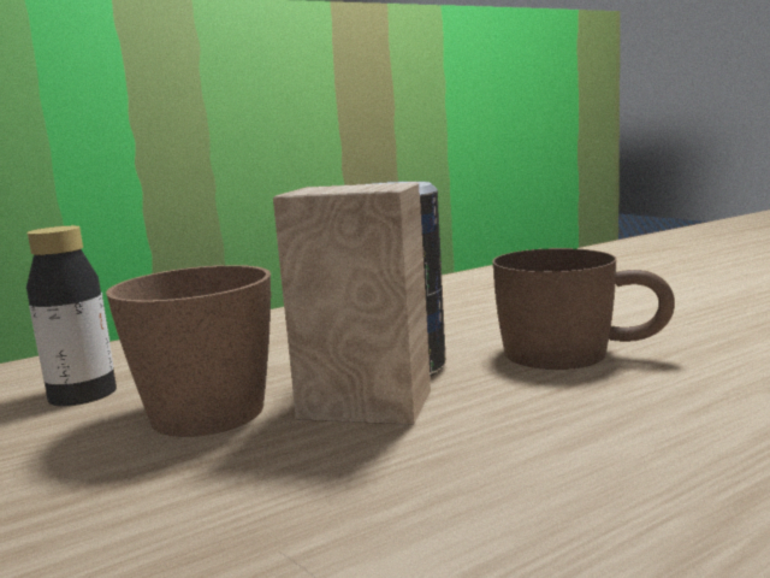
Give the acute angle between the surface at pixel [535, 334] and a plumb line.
7 deg
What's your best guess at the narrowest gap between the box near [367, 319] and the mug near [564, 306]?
2.6 inches
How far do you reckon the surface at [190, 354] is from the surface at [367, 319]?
3.7 inches
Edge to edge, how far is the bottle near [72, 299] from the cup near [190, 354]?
1.6 inches
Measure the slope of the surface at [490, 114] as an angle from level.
90 deg
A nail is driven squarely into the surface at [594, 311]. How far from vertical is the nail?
85 deg
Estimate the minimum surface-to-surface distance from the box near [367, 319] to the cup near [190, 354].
0.5 inches
